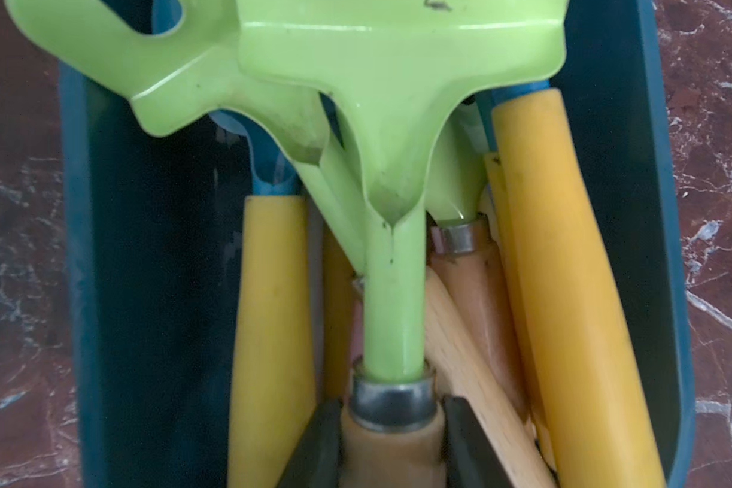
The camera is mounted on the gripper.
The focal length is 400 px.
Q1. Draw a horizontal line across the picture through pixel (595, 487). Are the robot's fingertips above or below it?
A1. In the picture, the robot's fingertips are above pixel (595, 487).

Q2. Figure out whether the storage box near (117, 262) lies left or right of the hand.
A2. Left, I think.

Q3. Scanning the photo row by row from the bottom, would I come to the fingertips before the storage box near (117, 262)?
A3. Yes.

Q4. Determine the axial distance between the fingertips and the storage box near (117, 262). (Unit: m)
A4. Approx. 0.021 m.

